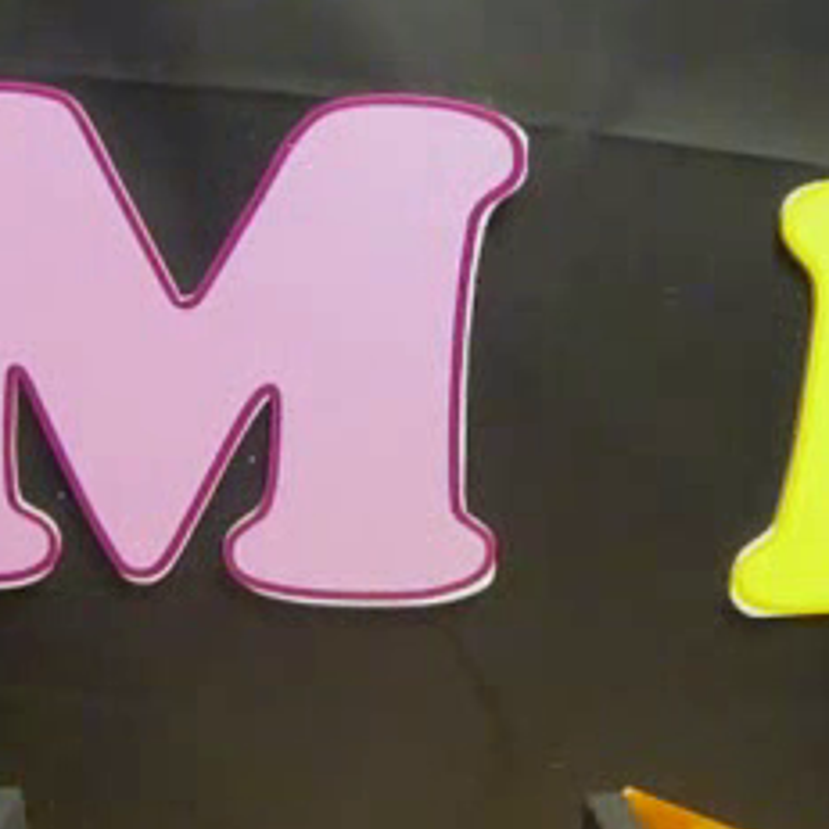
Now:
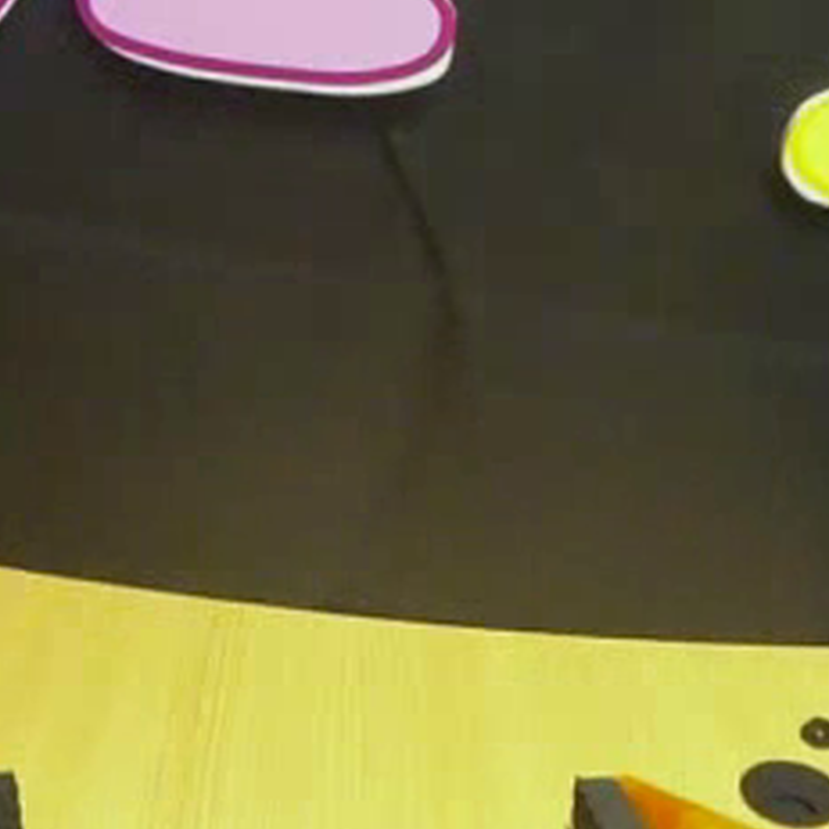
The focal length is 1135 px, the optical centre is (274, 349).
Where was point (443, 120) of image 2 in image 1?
[488, 603]
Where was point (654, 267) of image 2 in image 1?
[648, 680]
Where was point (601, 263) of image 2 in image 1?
[609, 684]
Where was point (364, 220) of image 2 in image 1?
[439, 680]
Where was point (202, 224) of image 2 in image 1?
[322, 696]
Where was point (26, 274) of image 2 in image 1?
[189, 741]
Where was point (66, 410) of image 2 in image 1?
out of view
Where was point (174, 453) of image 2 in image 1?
out of view
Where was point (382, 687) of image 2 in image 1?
out of view
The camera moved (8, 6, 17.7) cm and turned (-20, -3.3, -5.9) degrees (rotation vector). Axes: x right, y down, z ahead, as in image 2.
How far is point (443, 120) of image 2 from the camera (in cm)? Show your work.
Match in image 1: (488, 603)
Lens distortion: too large to triangulate
Depth: about 42.6 cm
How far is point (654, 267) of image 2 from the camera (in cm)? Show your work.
Match in image 1: (648, 680)
Lens distortion: too large to triangulate
Depth: about 45.4 cm
